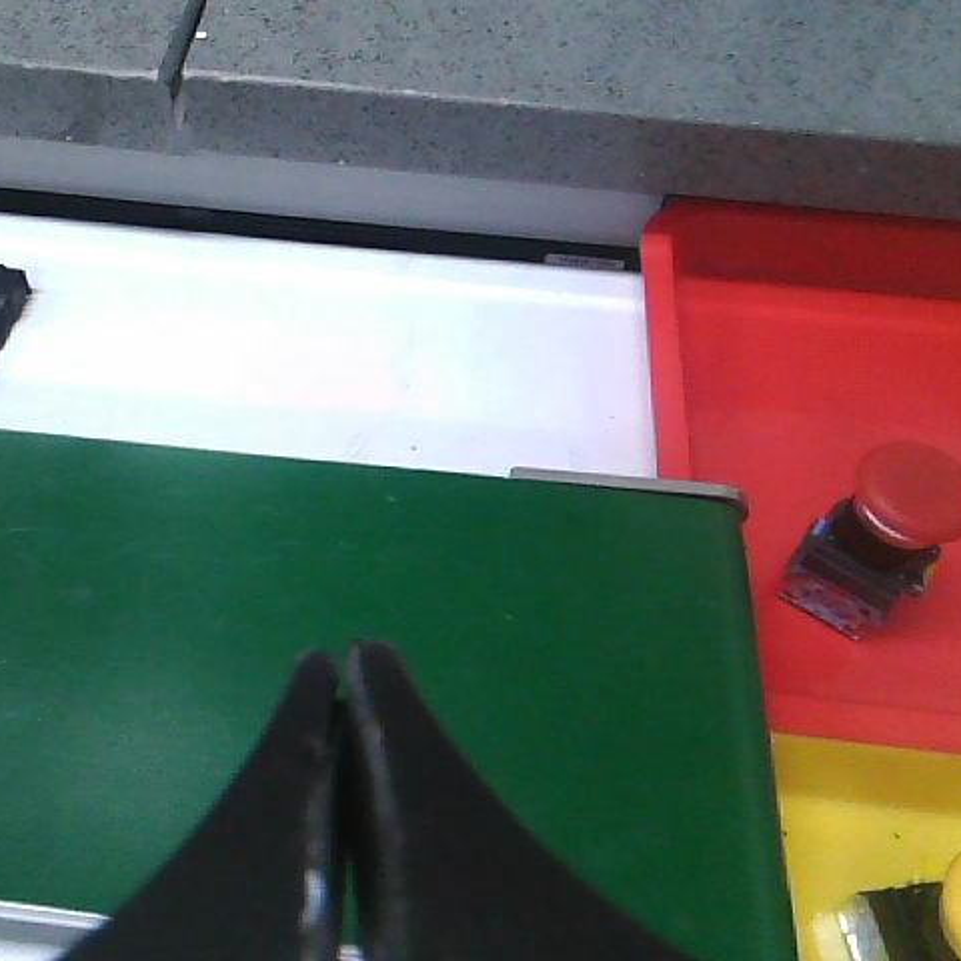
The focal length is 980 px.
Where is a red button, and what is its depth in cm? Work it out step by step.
Position in the image: (917, 495)
Edge pixels: (916, 443), (916, 547)
Apparent size = 547 − 443 = 104 px
Actual size ≈ 3.6 cm
Depth = focal length × actual size ÷ apparent size = 980 × 3.6 ÷ 104 = 33.9 cm
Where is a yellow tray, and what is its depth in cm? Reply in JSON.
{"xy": [877, 815], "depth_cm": 34.0}
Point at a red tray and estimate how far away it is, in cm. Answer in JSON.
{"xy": [815, 339], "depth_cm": 46.1}
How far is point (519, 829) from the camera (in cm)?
7.5
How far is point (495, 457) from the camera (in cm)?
42.2
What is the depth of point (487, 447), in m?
0.425
